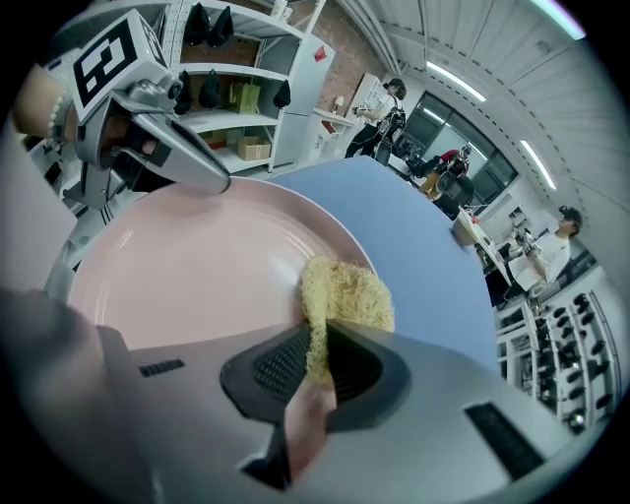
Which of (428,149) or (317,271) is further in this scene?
(428,149)

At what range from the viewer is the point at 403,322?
14.5 cm

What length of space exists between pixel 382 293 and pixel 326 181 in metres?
0.22

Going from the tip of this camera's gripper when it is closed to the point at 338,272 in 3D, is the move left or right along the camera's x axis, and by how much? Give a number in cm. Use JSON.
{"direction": "right", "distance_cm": 2.3}

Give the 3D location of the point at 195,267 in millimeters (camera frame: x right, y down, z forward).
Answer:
(-107, 18, 105)

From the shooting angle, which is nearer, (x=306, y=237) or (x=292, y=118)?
(x=306, y=237)

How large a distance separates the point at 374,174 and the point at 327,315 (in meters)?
0.42

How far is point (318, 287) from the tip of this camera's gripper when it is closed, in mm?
22

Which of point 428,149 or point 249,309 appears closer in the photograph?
point 249,309

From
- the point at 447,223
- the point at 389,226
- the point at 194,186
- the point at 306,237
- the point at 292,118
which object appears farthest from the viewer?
the point at 292,118

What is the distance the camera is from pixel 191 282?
0.319 ft

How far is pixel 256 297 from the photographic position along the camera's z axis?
112mm

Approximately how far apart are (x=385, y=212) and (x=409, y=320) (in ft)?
0.66

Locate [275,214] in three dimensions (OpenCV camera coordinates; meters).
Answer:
(-0.048, -0.035, 0.154)

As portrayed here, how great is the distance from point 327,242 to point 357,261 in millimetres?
38

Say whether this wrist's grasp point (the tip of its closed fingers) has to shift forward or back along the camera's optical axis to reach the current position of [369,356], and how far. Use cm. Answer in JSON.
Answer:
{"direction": "back", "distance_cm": 4.6}

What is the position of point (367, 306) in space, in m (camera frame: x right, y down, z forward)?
(0.039, 0.049, 0.111)

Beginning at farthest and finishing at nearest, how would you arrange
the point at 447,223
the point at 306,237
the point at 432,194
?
the point at 432,194, the point at 447,223, the point at 306,237

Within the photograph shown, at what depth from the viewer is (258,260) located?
0.427ft

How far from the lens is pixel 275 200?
5.95 inches

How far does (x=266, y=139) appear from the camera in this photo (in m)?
1.32

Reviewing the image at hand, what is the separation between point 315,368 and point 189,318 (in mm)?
102

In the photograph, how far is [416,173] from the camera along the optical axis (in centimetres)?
332.4

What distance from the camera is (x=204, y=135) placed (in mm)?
1013

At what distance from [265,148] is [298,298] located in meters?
1.65

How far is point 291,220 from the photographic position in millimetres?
157

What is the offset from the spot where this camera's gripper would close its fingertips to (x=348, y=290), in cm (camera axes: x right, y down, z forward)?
(3.1, -1.6, 1.1)
